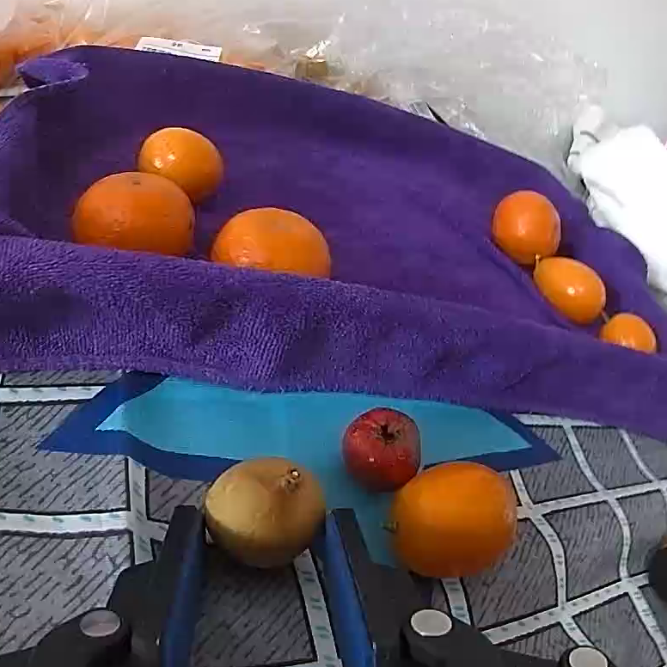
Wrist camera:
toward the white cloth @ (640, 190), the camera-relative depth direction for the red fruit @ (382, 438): farther
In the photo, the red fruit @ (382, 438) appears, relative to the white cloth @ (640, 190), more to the left.
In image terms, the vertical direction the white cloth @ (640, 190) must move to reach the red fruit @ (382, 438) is down.
